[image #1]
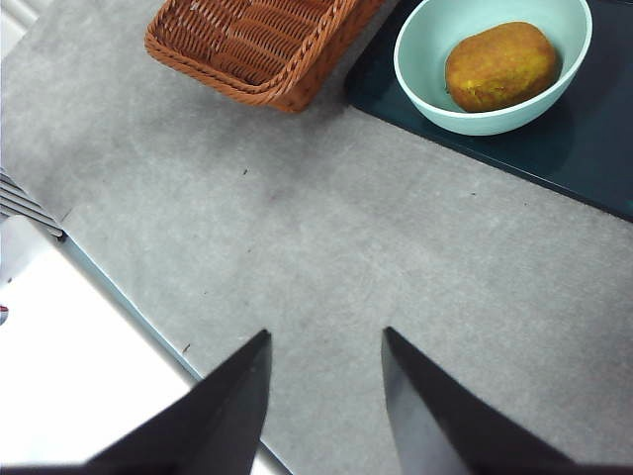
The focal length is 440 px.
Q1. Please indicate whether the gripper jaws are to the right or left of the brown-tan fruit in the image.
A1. left

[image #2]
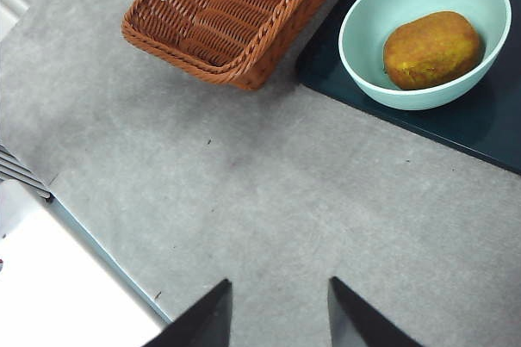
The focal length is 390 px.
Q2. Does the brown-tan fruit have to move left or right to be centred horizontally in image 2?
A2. left

